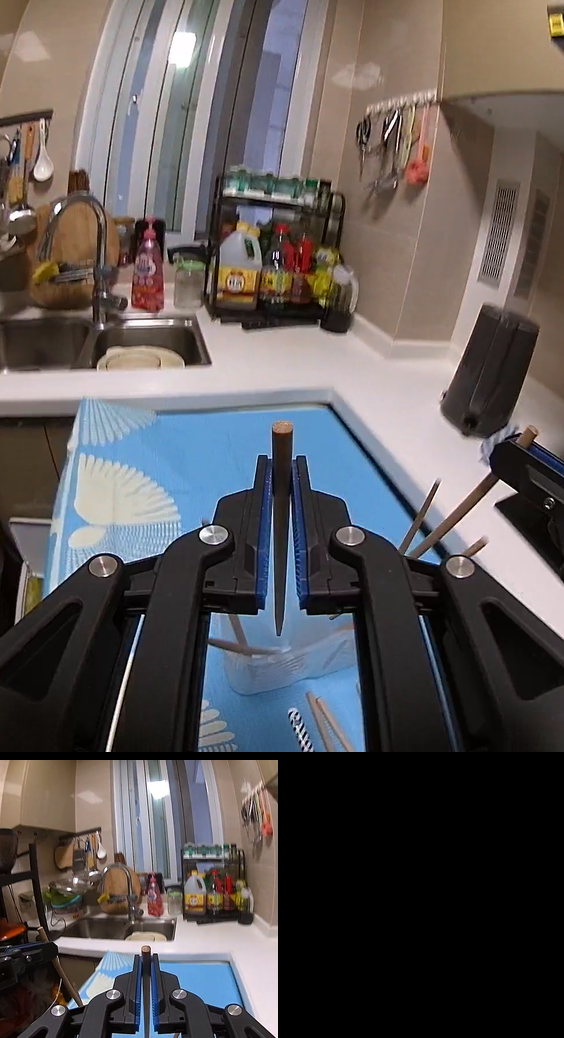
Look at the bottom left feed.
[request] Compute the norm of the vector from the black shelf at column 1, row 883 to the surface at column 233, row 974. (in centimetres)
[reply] 91 cm
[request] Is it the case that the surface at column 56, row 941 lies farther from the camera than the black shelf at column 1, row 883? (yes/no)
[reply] yes
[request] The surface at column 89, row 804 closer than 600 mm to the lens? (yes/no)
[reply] no
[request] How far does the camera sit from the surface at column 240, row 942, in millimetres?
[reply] 664 mm
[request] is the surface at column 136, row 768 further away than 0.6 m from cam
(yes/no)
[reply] yes
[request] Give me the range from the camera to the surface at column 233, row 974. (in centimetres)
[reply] 52 cm
